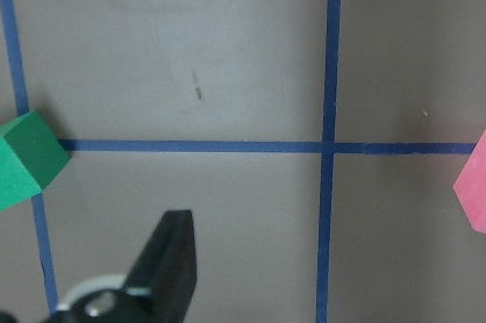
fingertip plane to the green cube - 8.3 inches.
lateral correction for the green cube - Left.
